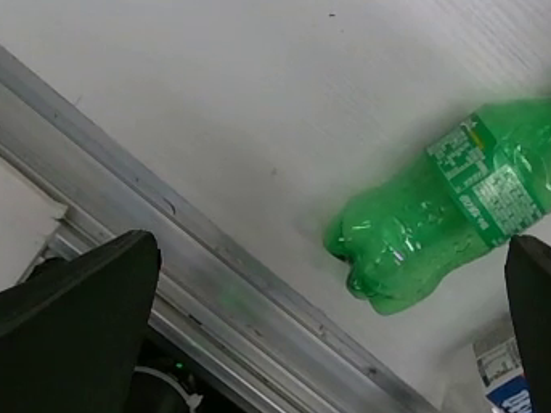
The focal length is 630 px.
* **3D dist the point at column 538, row 155 to the point at column 153, row 130:** 0.200 m
* **measured depth of the point at column 153, row 130:** 0.350 m
* **sensor-to-point at column 257, row 259 distance:** 0.360 m
* **more distant of the point at column 538, row 155 / the point at column 217, row 355:** the point at column 217, row 355
* **camera-to-point at column 93, row 85 distance:** 0.348 m
